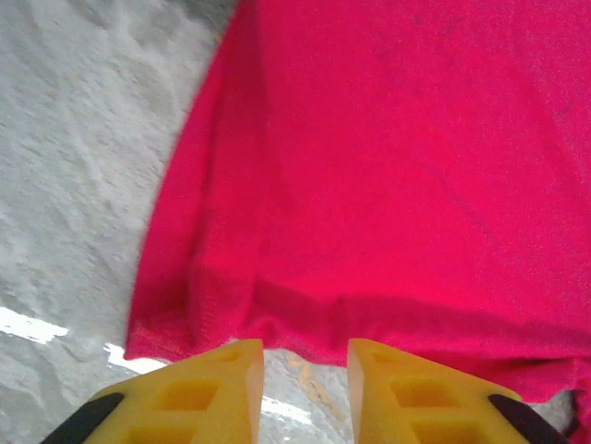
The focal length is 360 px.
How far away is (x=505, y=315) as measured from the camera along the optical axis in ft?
0.829

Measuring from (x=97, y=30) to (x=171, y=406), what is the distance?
0.151 m

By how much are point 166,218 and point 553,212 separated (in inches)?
10.10

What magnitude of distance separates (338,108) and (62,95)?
0.125m

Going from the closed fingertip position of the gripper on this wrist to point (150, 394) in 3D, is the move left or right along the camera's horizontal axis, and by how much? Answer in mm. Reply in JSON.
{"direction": "left", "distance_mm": 28}

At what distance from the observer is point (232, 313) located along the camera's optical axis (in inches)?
6.77

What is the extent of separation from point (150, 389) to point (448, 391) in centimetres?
5.5

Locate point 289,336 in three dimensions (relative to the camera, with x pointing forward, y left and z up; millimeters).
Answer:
(185, 5, -58)

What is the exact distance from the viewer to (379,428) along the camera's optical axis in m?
0.060

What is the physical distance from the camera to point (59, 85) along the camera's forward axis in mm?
146

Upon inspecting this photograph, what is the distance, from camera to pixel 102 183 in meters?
0.157

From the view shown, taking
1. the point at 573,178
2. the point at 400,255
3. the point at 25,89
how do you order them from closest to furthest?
1. the point at 25,89
2. the point at 400,255
3. the point at 573,178

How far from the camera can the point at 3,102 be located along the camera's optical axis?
14.1 cm

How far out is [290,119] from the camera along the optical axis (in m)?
0.181

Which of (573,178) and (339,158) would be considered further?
(573,178)

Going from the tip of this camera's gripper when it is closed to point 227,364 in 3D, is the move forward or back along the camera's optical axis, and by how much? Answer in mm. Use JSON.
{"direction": "back", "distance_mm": 17}

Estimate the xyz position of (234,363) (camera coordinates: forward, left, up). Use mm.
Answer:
(76, 14, -30)

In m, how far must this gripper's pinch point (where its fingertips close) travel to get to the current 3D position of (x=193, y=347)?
0.090

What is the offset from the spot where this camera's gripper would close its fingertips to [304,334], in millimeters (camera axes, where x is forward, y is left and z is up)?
(96, -1, -23)

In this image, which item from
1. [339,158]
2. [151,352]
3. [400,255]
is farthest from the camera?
[400,255]

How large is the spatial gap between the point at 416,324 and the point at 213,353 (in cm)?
17.4

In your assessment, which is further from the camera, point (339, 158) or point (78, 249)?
point (339, 158)

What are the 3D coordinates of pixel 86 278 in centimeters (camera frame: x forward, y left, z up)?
(16.1, 9.6, -2.5)

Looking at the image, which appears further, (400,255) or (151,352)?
(400,255)

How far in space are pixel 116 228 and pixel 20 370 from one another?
74mm

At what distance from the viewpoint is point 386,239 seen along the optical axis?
209 millimetres

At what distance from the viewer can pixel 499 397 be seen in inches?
2.46
